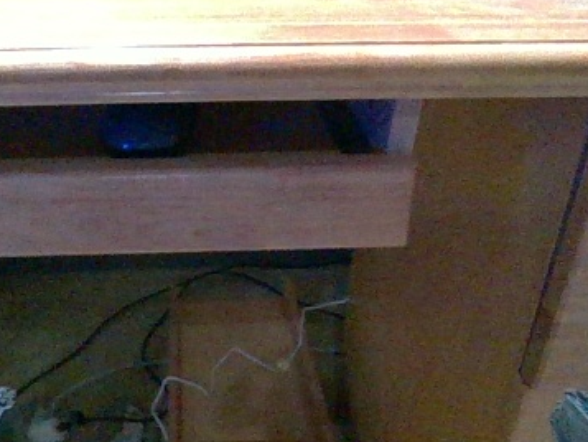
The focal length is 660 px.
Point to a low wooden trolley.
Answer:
(244,376)

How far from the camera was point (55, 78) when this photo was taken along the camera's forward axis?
0.297m

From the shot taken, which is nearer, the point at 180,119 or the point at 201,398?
the point at 180,119

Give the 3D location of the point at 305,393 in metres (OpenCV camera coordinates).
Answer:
(0.017, 0.275, 1.038)

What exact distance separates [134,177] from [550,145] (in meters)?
0.241

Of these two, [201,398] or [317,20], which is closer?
[317,20]

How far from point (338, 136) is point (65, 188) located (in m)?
0.148

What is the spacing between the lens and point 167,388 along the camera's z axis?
1023mm

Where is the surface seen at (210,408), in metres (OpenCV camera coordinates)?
(-0.131, 0.291, 0.996)

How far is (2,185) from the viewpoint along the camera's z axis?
1.047 feet

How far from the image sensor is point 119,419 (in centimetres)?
106.7

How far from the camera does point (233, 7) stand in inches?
15.34

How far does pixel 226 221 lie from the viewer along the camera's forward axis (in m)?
0.346

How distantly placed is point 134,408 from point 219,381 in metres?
0.178

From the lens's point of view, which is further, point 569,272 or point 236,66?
point 569,272

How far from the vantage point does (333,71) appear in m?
0.303

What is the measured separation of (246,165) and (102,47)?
0.090m

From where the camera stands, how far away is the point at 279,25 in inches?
13.77
